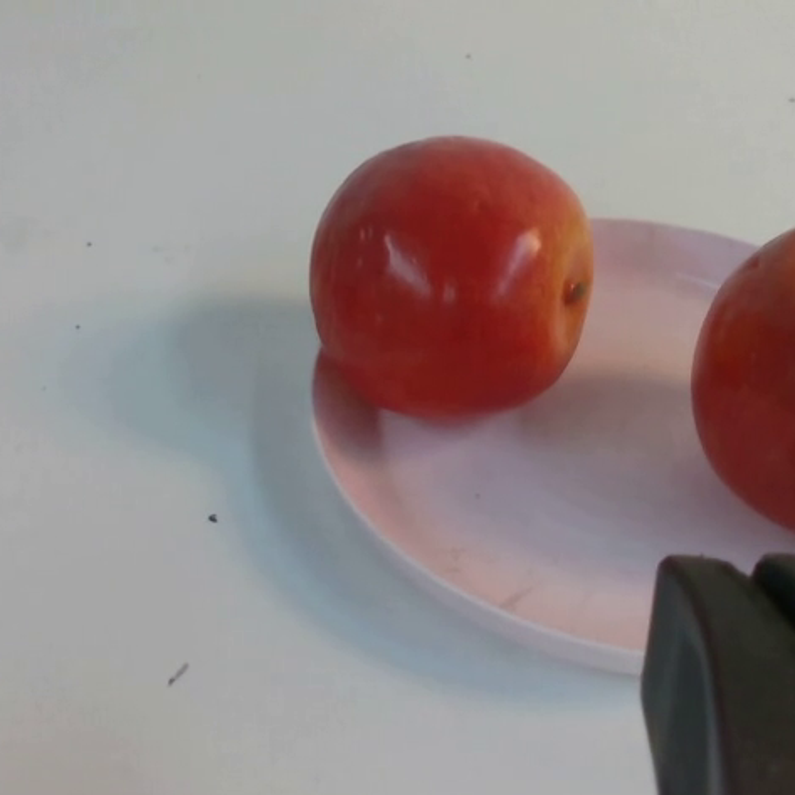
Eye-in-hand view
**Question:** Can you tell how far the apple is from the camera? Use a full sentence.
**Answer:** The range from the camera to the apple is 25.0 cm.

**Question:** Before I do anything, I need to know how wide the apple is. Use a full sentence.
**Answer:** For the apple, the width is 7.8 cm.

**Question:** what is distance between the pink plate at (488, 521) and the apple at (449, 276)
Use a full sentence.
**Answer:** distance from the pink plate to the apple is roughly 6.9 cm

